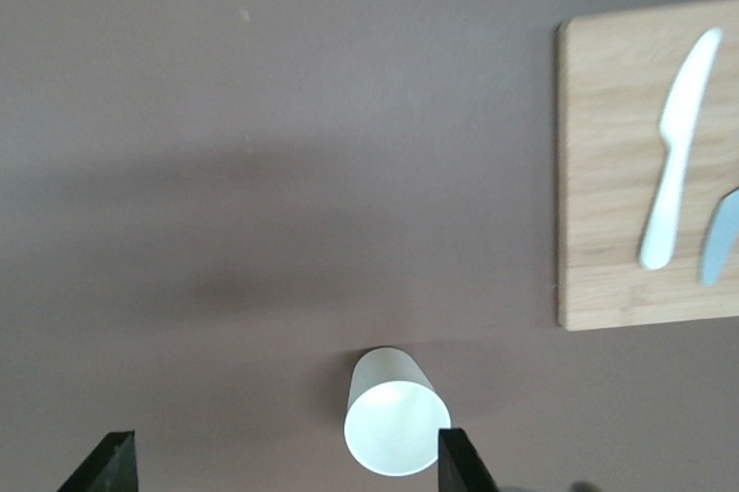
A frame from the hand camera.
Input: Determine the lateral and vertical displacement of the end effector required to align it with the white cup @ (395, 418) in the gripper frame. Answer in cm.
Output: right: 7.3 centimeters, down: 10.4 centimeters
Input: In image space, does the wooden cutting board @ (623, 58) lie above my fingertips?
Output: yes
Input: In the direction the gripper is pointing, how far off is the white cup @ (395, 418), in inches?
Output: 9.5 inches
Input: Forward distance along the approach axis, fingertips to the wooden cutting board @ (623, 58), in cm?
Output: 22.1 centimeters
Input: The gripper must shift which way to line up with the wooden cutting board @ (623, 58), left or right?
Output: right
